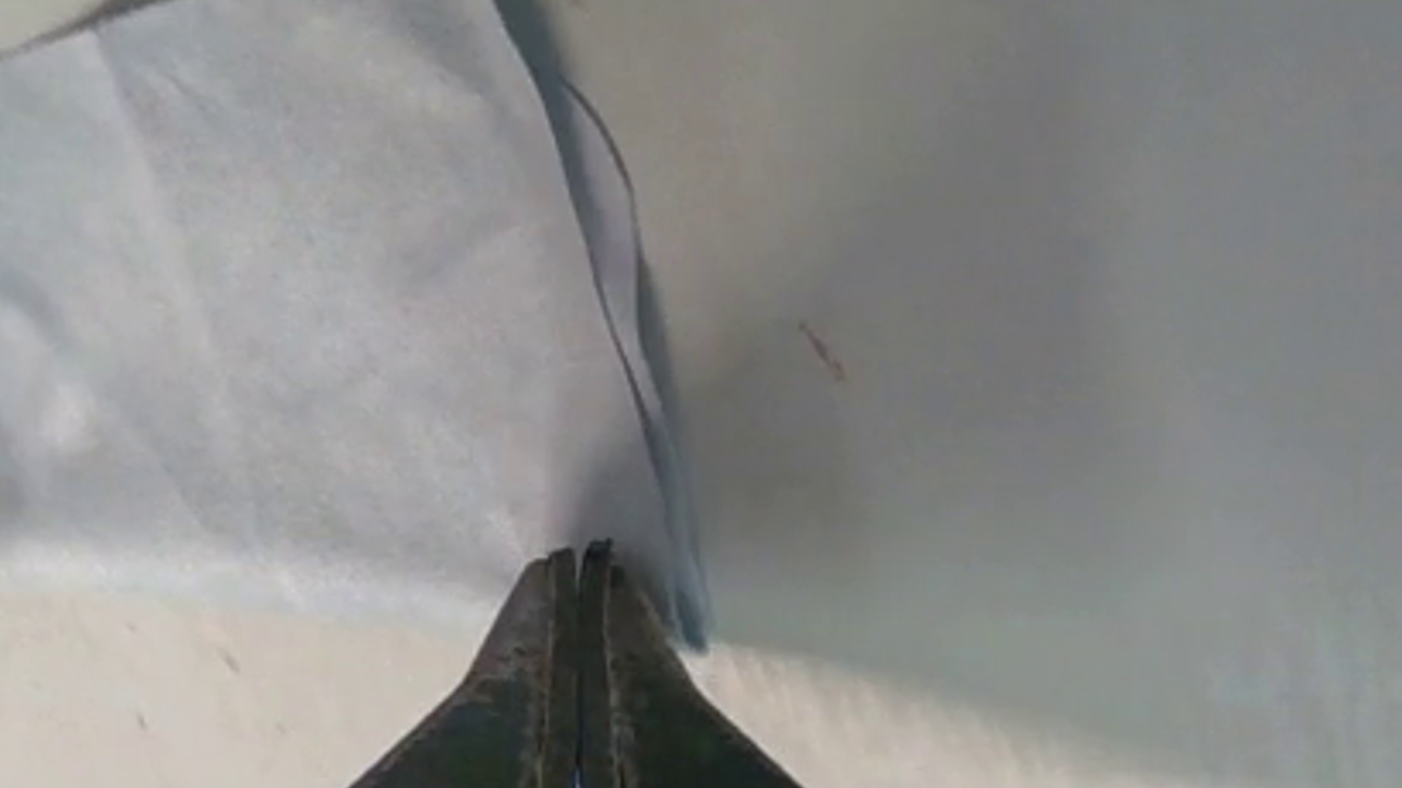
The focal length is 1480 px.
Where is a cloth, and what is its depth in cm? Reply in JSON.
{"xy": [203, 265], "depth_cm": 16.6}
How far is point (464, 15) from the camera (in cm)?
13.4
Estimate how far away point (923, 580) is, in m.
0.133
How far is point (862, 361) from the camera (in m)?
0.128
